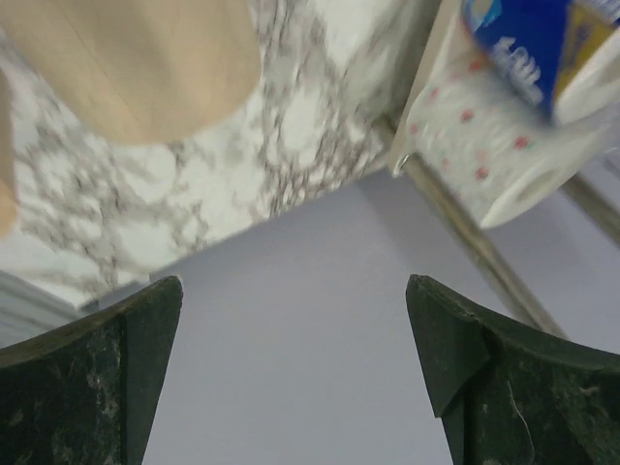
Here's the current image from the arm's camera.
If the white rose-printed paper roll at (496, 150) were perfectly sharp in this shot, would any blur on the tan roll at (149, 72) come from it being in front of the focus or behind the focus? Answer: in front of the focus
Which half of a mirrored copy of this photo contains the tan roll at (149, 72), left or right? Answer: right
In this photo, which edge of the white rose-printed paper roll at (496, 150) faces toward the tan roll at (149, 72): right or left? Answer: left
If the camera were focused on the tan roll at (149, 72), would switching to the white rose-printed paper roll at (496, 150) mean focusing farther away? Answer: yes
